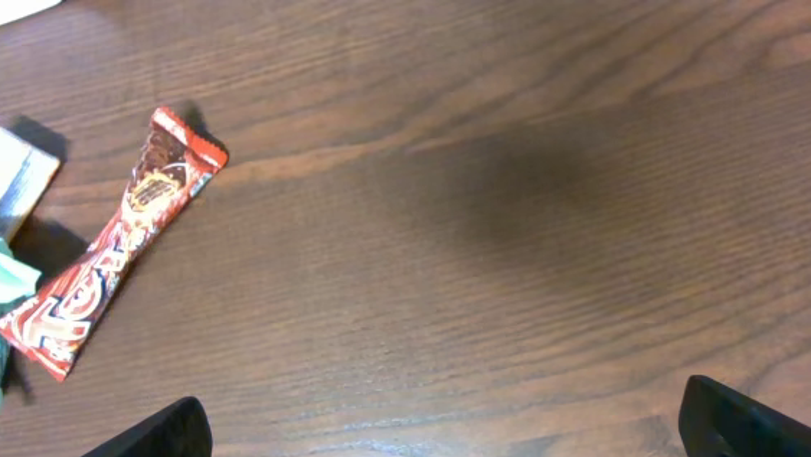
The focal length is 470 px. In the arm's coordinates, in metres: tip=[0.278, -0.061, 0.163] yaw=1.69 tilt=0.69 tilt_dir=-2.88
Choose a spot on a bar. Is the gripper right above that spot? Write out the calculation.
Bar: at (113, 260)
Where the gripper would land: (468, 396)
Offset right in the image ≈ -0.217 m
Offset up in the image ≈ 0.077 m
Image right, in the arm's axes = (cos(yaw), sin(yaw)) = (cos(1.69), sin(1.69)) = (-0.119, 0.993)
Image up, in the arm's axes = (-sin(yaw), cos(yaw)) = (-0.993, -0.119)
Move = offset right × image right + offset up × image up = -0.217 × (-0.119, 0.993) + 0.077 × (-0.993, -0.119) = (-0.051, -0.225) m
New position = tip + move = (0.278, -0.061) + (-0.051, -0.225) = (0.227, -0.286) m
Length of the move = √((-0.051)² + (-0.225)²) = 0.231 m
Lined up (within 0.02 m)? 0.231 ≥ 0.02, so no
